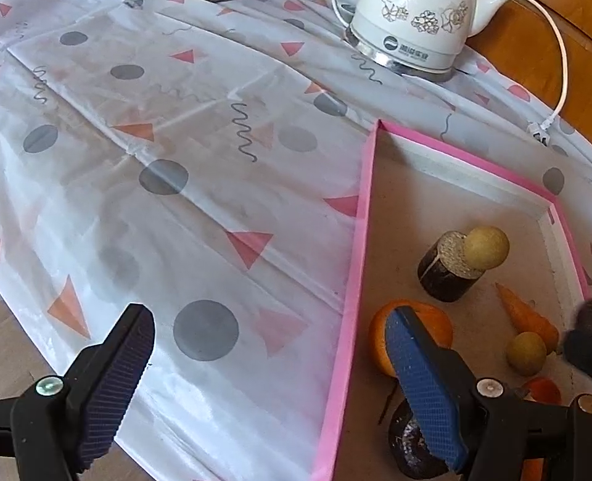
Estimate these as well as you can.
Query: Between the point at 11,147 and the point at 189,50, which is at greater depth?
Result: the point at 189,50
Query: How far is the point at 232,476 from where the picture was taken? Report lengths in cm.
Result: 14.8 centimetres
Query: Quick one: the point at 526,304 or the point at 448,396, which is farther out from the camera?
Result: the point at 526,304
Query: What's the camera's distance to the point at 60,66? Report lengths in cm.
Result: 26.4 centimetres
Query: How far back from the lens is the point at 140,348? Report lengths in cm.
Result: 10.0 centimetres
